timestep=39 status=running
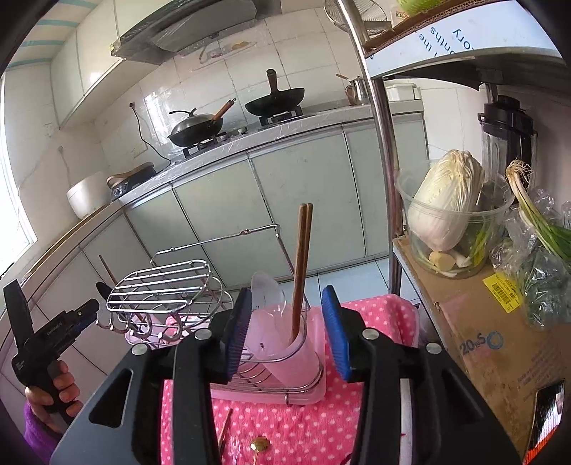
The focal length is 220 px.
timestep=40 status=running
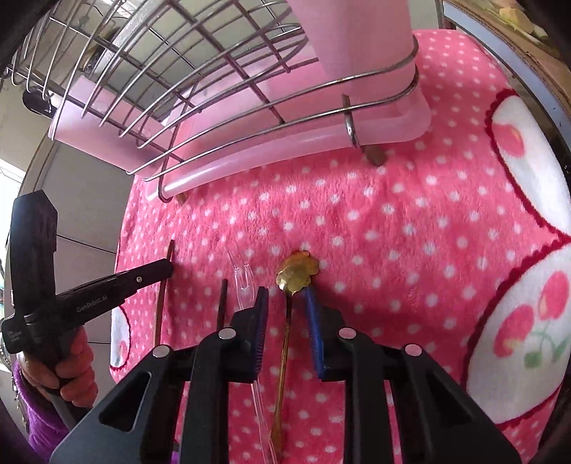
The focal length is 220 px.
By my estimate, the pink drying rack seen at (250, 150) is 133 millimeters from the camera.
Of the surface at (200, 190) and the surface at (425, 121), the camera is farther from the surface at (200, 190).
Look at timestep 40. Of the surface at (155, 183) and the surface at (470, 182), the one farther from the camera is the surface at (155, 183).
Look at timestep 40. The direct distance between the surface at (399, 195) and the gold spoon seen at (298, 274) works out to 77 millimeters.
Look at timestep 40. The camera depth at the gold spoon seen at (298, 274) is 129 millimeters.
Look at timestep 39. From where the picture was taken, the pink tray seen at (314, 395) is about 233 millimeters away.
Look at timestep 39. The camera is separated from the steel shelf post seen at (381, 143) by 376 millimeters.
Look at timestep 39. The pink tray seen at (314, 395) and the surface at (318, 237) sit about 837 millimeters from each other.
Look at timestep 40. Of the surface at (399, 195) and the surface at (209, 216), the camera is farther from the surface at (209, 216).
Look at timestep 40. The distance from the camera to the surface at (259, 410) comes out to 118 millimeters.
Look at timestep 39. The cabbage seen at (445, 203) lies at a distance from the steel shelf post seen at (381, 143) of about 176 millimeters.
